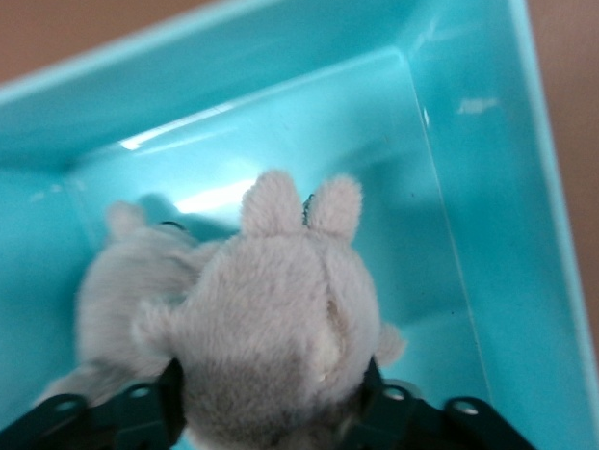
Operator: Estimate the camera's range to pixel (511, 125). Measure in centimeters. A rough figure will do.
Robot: 14 cm
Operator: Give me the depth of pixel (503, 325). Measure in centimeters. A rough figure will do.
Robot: 20 cm
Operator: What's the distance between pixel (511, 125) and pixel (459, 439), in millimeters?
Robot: 108 mm
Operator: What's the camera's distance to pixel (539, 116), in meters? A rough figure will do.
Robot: 0.13 m
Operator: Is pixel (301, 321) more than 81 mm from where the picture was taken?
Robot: yes
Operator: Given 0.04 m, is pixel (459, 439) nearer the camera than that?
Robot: no
